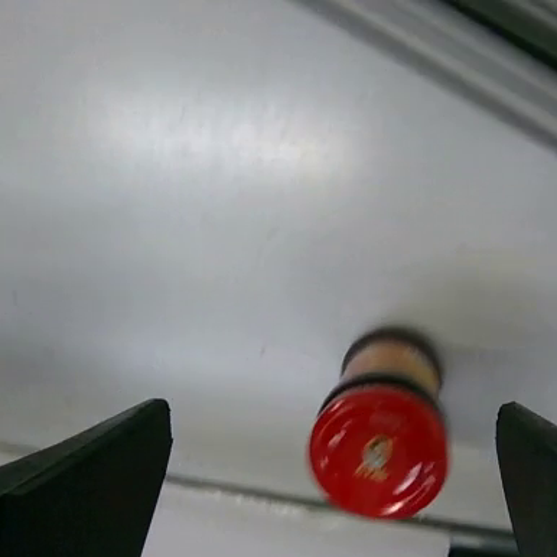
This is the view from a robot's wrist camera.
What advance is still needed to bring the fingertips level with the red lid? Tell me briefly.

Estimated 1.9 inches.

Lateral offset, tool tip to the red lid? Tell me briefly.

0.6 inches right or so.

